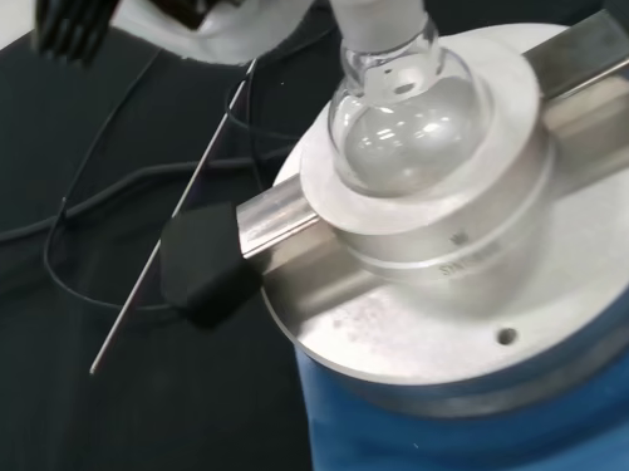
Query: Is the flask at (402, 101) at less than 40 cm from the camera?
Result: yes
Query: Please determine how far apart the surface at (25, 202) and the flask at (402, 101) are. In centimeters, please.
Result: 41.1 cm
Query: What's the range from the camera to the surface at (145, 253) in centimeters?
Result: 45.4 cm
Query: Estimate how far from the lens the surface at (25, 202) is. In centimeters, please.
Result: 54.7 cm
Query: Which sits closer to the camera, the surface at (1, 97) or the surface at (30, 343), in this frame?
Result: the surface at (30, 343)
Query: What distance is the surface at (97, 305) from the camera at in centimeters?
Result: 44.5 cm
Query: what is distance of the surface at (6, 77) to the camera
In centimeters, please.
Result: 68.1 cm
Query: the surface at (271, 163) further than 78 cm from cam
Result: no
